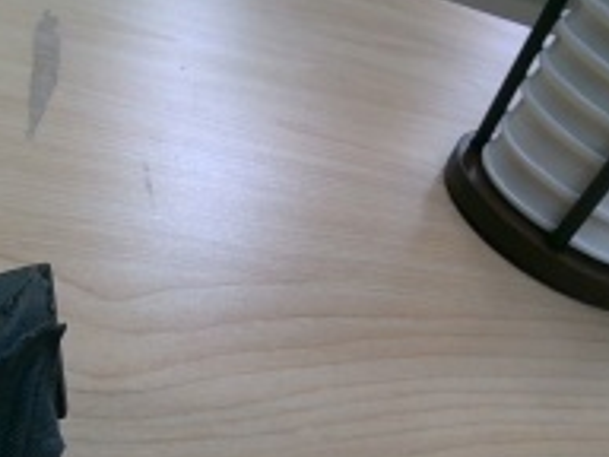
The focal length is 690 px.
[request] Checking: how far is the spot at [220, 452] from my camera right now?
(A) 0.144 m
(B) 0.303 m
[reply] (A) 0.144 m
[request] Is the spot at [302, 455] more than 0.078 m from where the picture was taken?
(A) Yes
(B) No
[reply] (A) Yes
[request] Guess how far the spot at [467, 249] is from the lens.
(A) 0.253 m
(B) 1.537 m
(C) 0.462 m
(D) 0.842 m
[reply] (A) 0.253 m
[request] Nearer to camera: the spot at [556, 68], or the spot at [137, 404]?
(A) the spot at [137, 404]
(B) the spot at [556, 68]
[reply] (A) the spot at [137, 404]
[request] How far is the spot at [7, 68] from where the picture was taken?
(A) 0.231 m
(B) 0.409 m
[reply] (A) 0.231 m
